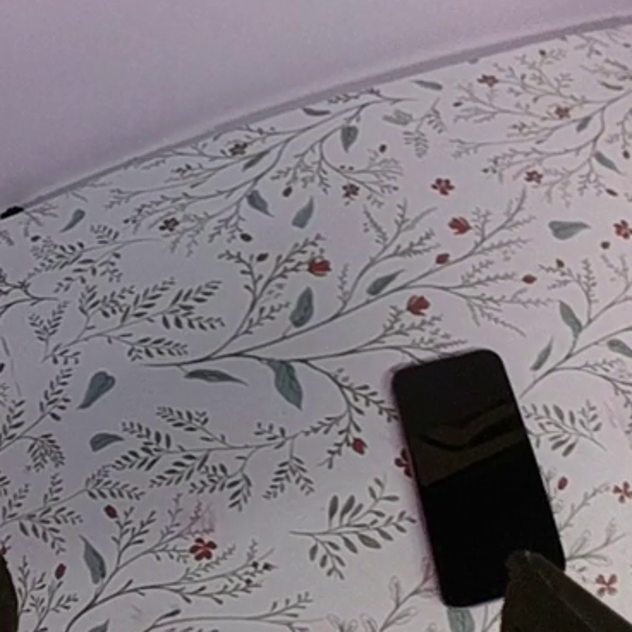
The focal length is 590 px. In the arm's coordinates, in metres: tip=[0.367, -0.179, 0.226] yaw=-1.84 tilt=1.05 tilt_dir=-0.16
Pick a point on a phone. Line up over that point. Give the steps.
Phone: at (478, 478)
Spot straight below the gripper: (333, 628)
Gap right in the picture ≈ 0.085 m
Gap up in the picture ≈ 0.075 m
Picture right, in the arm's axes = (cos(yaw), sin(yaw)) = (cos(-1.84), sin(-1.84)) = (-0.266, -0.964)
Picture up, in the arm's axes = (-sin(yaw), cos(yaw)) = (0.964, -0.266)
Move = gap right × picture right + gap up × picture up = 0.085 × (-0.266, -0.964) + 0.075 × (0.964, -0.266) = (0.050, -0.102) m
Target = tip + move = (0.367, -0.179) + (0.050, -0.102) = (0.417, -0.281) m
Distance to move = √(0.050² + (-0.102)²) = 0.114 m
Lined up already (within 0.02 m)? 0.114 ≥ 0.02, so no
